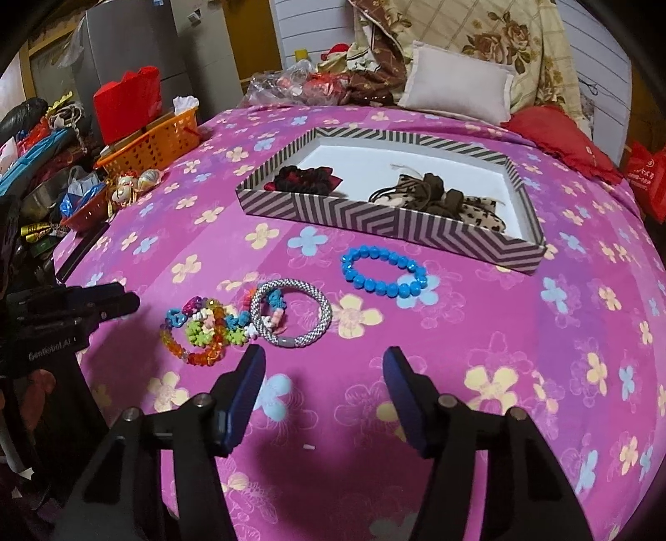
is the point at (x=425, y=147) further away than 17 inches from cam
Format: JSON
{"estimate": false}

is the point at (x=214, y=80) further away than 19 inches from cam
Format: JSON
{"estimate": true}

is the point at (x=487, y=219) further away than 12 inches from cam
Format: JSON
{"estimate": false}

